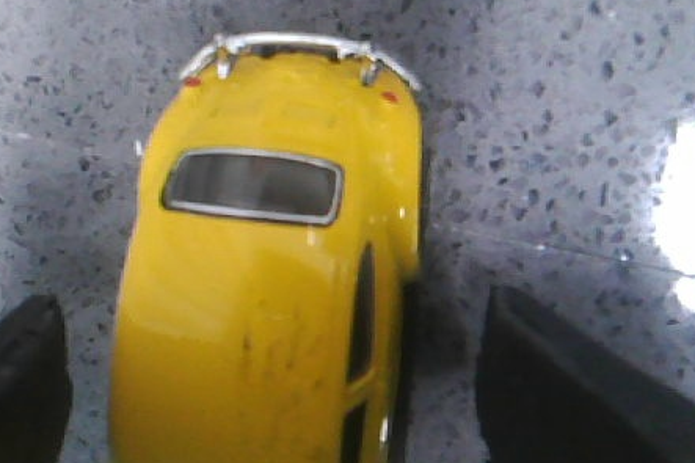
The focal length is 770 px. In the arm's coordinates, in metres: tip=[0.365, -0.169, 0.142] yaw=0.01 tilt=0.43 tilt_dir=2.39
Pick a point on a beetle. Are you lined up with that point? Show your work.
Beetle: at (258, 339)
Spot straight below the gripper: (263, 384)
Gap right in the picture ≈ 0.003 m
Gap up in the picture ≈ 0.011 m
Picture right, in the arm's axes = (cos(yaw), sin(yaw)) = (cos(0.01), sin(0.01)) = (1.000, 0.010)
Picture up, in the arm's axes = (-sin(yaw), cos(yaw)) = (-0.010, 1.000)
Move = gap right × picture right + gap up × picture up = 0.003 × (1.000, 0.010) + 0.011 × (-0.010, 1.000) = (0.003, 0.011) m
Goal = tip + move = (0.365, -0.169) + (0.003, 0.011) = (0.368, -0.158) m
Length of the move = √(0.003² + 0.011²) = 0.011 m
Lined up (within 0.02 m)? 0.011 < 0.02, so yes
